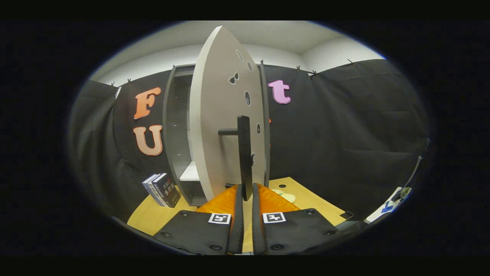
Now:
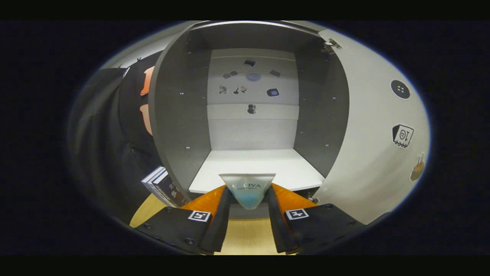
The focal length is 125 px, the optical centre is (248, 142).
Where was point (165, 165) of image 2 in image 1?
[168, 162]
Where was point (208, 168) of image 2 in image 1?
[189, 170]
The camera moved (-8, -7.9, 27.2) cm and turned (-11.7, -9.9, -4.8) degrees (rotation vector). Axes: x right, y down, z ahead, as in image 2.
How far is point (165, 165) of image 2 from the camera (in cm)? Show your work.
Same point in image 1: (168, 162)
Lens distortion: too large to triangulate
Depth ≈ 20.8 cm
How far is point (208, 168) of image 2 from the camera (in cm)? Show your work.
Same point in image 1: (189, 170)
Lens distortion: too large to triangulate
Depth ≈ 38.1 cm
